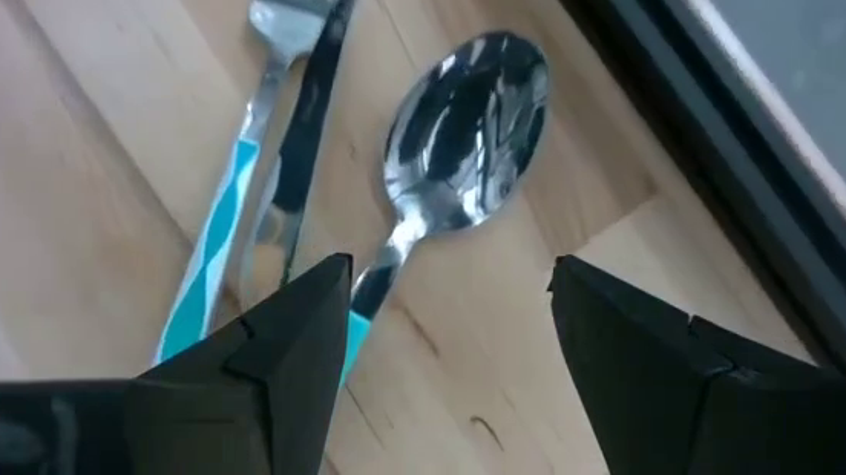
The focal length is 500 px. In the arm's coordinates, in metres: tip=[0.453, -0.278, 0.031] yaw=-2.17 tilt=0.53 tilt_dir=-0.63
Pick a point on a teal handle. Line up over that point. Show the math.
Teal handle: at (212, 253)
Spot straight below the gripper: (450, 281)
Error right in the image ≈ -0.065 m
Error up in the image ≈ 0.008 m
Image right, in the arm's axes = (cos(yaw), sin(yaw)) = (cos(-2.17), sin(-2.17)) = (-0.564, -0.826)
Image up, in the arm's axes = (-sin(yaw), cos(yaw)) = (0.826, -0.564)
Move = error right × image right + error up × image up = -0.065 × (-0.564, -0.826) + 0.008 × (0.826, -0.564) = (0.043, 0.049) m
Goal = tip + move = (0.453, -0.278) + (0.043, 0.049) = (0.496, -0.229) m
Length of the move = √(0.043² + 0.049²) = 0.065 m
Lined up to begin with (within 0.02 m)? 0.065 ≥ 0.02, so no
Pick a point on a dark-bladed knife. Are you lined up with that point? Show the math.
Dark-bladed knife: at (313, 94)
Spot straight below the gripper: (450, 281)
Error right in the image ≈ -0.039 m
Error up in the image ≈ 0.053 m
Image right, in the arm's axes = (cos(yaw), sin(yaw)) = (cos(-2.17), sin(-2.17)) = (-0.564, -0.826)
Image up, in the arm's axes = (-sin(yaw), cos(yaw)) = (0.826, -0.564)
Move = error right × image right + error up × image up = -0.039 × (-0.564, -0.826) + 0.053 × (0.826, -0.564) = (0.066, 0.002) m
Goal = tip + move = (0.453, -0.278) + (0.066, 0.002) = (0.519, -0.276) m
Length of the move = √(0.066² + 0.002²) = 0.066 m
Lined up (within 0.02 m)? 0.066 ≥ 0.02, so no
